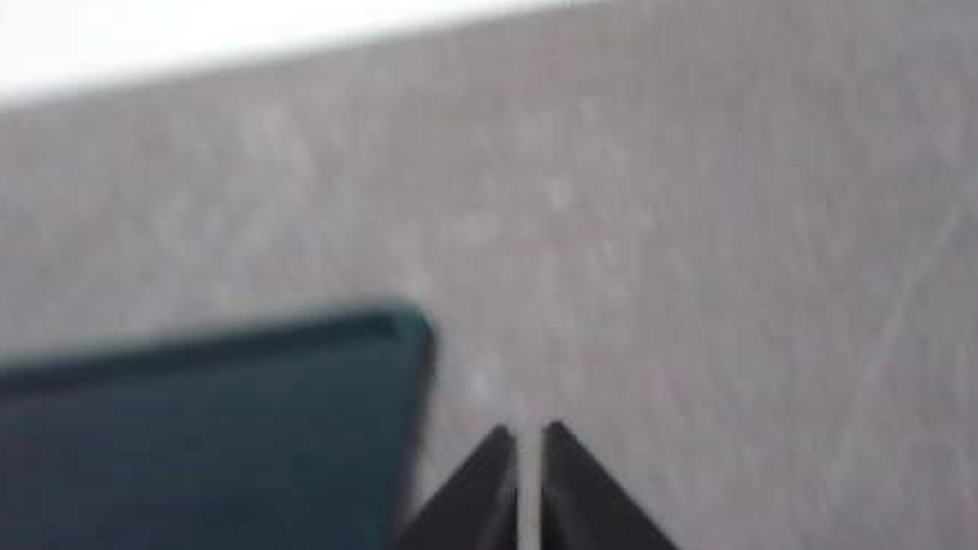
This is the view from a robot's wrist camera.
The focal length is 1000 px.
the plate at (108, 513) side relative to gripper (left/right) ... left
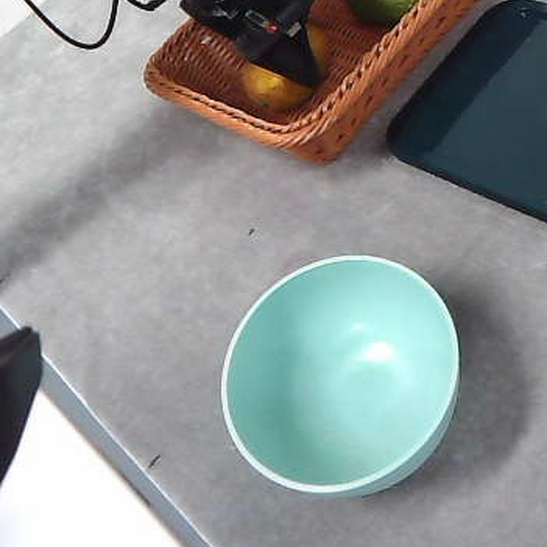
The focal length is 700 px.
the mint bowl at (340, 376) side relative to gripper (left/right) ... right
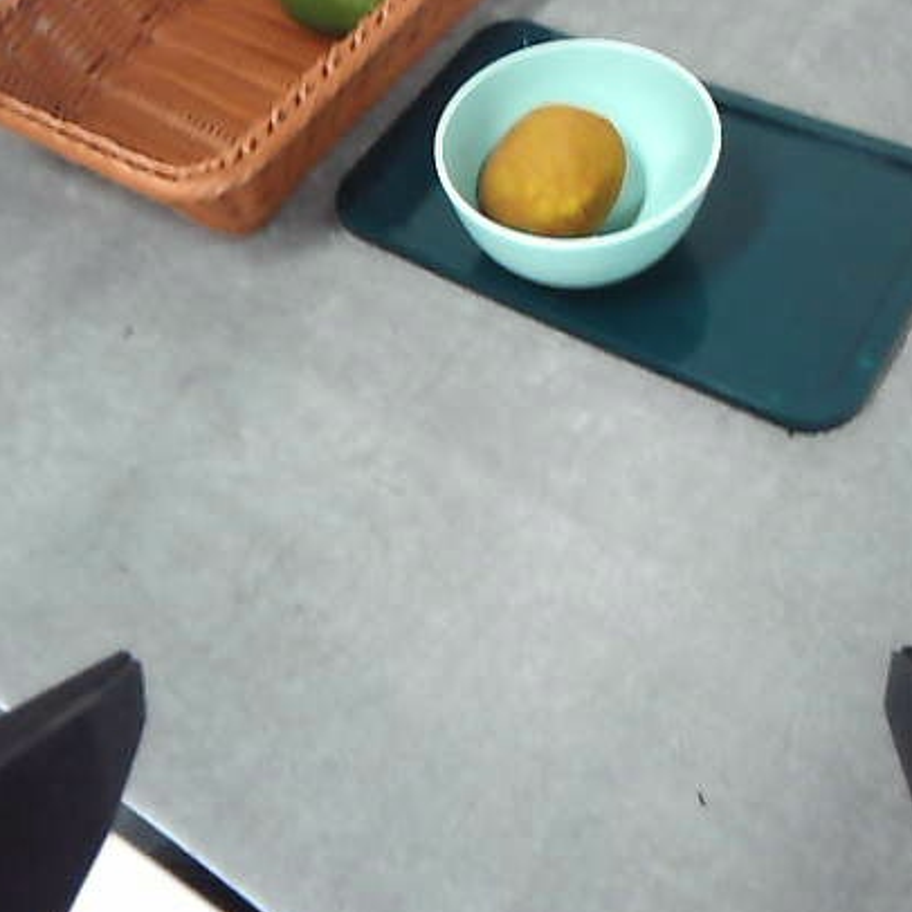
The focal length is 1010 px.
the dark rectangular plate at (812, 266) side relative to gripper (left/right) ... right
